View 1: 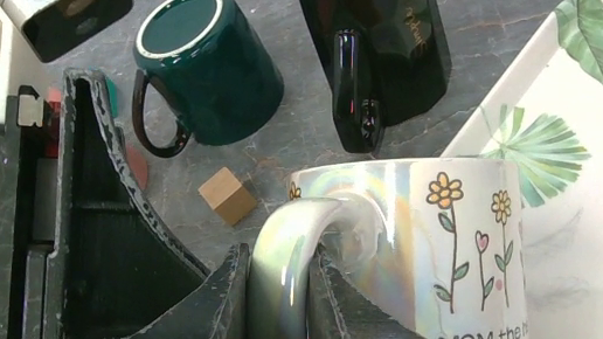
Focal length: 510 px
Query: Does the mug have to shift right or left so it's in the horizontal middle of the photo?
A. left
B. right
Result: B. right
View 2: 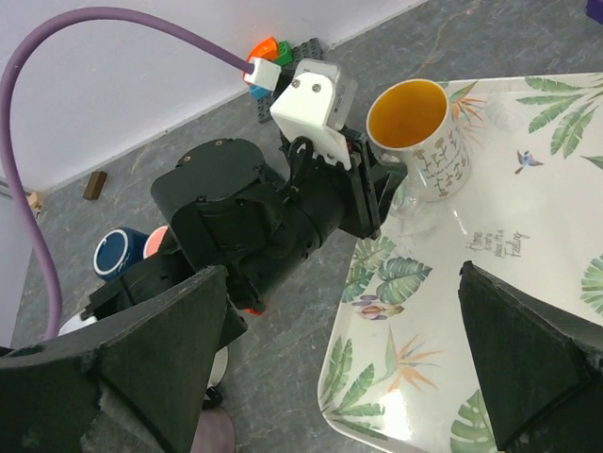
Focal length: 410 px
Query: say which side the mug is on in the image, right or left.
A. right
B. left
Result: A. right
